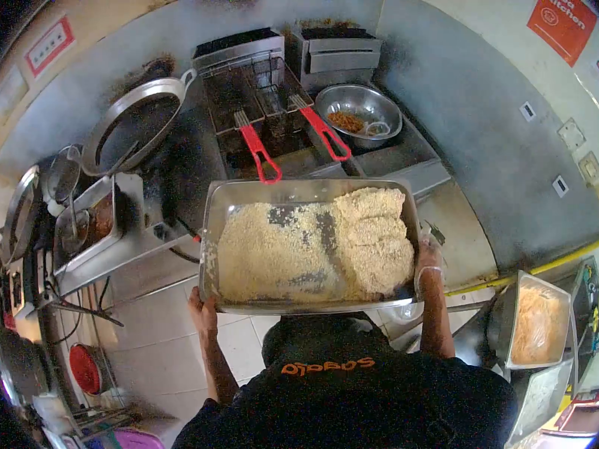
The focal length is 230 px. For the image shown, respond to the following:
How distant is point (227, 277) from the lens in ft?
1.800

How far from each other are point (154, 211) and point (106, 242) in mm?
267

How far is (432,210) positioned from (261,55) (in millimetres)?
1130

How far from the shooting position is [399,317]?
109.9 centimetres

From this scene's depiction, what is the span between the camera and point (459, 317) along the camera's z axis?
1.892 metres

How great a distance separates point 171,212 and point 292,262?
504mm

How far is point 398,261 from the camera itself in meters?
0.471

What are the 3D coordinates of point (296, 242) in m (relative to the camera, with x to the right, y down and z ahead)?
(-0.007, 0.048, 0.604)

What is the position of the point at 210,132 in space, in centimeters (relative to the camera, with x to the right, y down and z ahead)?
(-33.5, -33.9, 76.5)

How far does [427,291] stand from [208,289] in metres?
0.480

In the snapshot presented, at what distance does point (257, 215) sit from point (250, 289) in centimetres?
20.0

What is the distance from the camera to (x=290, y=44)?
761 mm

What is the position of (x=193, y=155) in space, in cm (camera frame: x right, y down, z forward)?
(-39.6, -25.3, 76.4)

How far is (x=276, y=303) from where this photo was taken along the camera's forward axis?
21.01 inches

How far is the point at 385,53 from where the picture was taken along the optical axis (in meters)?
0.806

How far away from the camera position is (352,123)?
0.971 meters

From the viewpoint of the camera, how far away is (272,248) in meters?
0.590

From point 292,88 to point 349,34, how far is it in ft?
1.309
